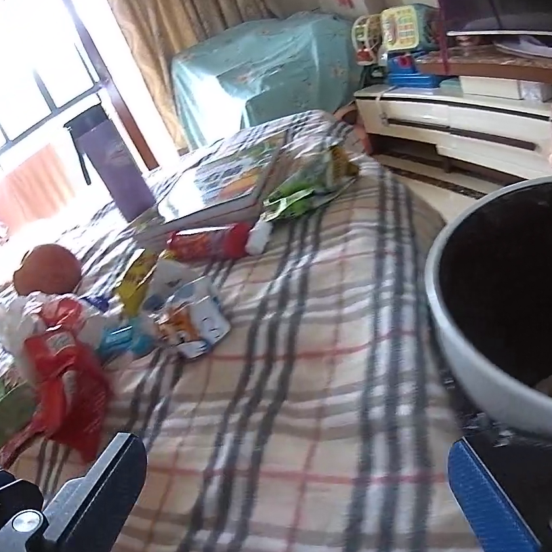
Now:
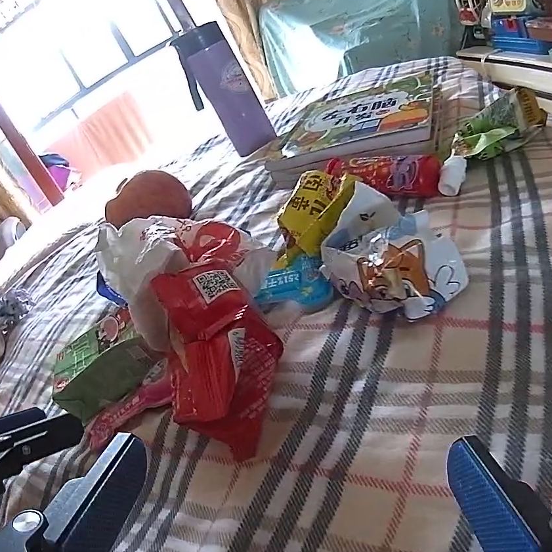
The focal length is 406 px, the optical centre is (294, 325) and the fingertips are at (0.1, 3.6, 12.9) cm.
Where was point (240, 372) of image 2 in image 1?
[73, 400]
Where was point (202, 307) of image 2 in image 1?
[51, 358]
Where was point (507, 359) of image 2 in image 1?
[251, 381]
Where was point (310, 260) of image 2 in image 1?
[139, 318]
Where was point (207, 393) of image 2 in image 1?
[52, 416]
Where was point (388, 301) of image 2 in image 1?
[172, 346]
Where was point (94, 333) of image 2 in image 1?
[2, 381]
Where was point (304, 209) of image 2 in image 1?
[132, 281]
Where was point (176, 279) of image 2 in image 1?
[39, 340]
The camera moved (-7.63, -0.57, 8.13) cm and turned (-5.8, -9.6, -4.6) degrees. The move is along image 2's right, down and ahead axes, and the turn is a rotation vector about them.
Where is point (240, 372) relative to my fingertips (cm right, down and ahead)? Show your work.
In image 1: (73, 400)
Lens distortion: too large to triangulate
Depth by eye ≈ 16.2 cm
Right of the camera = (x − centre x) × depth / focal length = (240 − 294) × 16.2 / 406 = -2.2 cm
Down from the camera = (y − centre y) × depth / focal length = (372 − 325) × 16.2 / 406 = 1.9 cm
From the fingertips = (right, down, depth) − fingertips = (-2.2, 1.9, 16.2) − (0.1, 3.6, 12.9) = (-2.3, -1.7, 3.3) cm
If I closed now, would that point be between the fingertips? no
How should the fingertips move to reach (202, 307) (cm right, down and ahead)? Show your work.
In image 1: (51, 358)
Lens distortion: too large to triangulate
Depth by eye ≈ 16.3 cm
Right of the camera = (x − centre x) × depth / focal length = (202 − 294) × 16.3 / 406 = -3.7 cm
Down from the camera = (y − centre y) × depth / focal length = (307 − 325) × 16.3 / 406 = -0.7 cm
From the fingertips = (right, down, depth) − fingertips = (-3.7, -0.7, 16.3) − (0.1, 3.6, 12.9) = (-3.8, -4.3, 3.4) cm
If I closed now, would that point be between the fingertips? no
